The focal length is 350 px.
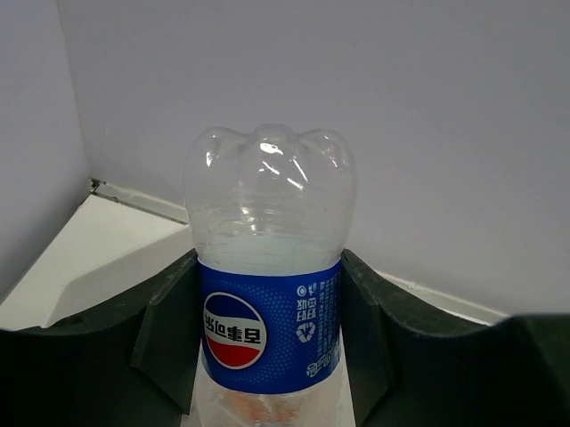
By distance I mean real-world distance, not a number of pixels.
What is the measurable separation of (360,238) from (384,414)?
1.736ft

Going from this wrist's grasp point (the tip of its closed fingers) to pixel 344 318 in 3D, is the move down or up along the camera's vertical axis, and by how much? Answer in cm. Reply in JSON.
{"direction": "down", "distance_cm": 2.1}

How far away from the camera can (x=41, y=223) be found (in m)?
0.51

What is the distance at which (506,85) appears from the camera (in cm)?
38.1

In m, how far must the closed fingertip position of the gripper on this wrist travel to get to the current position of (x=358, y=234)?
0.46

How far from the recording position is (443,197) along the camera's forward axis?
50.6 cm

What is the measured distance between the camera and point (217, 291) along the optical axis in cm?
11.7

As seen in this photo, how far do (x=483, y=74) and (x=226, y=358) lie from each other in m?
0.41

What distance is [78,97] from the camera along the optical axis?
19.18 inches

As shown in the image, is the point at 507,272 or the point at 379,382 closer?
the point at 379,382

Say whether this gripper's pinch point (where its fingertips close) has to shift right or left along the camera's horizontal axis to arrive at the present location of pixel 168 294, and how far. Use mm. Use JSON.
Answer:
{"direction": "left", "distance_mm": 27}

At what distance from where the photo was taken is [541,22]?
0.34 m

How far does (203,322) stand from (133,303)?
0.04m

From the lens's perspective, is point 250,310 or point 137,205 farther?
point 137,205

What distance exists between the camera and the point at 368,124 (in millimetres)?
443

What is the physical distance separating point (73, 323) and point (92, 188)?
2.044 ft

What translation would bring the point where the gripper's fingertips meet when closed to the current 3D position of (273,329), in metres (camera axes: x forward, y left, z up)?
(-0.036, -0.001, -0.020)

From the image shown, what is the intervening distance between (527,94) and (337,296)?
39.3 cm

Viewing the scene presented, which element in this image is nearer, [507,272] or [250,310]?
[250,310]

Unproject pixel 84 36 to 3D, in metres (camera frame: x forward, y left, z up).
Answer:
(0.422, 0.249, 0.224)

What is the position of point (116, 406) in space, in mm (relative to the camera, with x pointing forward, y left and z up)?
(70, 35, -38)

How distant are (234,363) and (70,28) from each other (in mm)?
477

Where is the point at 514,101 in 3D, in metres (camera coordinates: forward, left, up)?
(0.392, -0.258, 0.133)

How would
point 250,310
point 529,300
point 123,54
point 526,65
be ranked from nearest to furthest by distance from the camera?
point 250,310 → point 526,65 → point 123,54 → point 529,300

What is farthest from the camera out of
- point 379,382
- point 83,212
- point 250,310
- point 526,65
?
point 83,212

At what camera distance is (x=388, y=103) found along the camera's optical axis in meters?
0.42

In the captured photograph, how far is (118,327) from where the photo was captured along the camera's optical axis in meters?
0.07
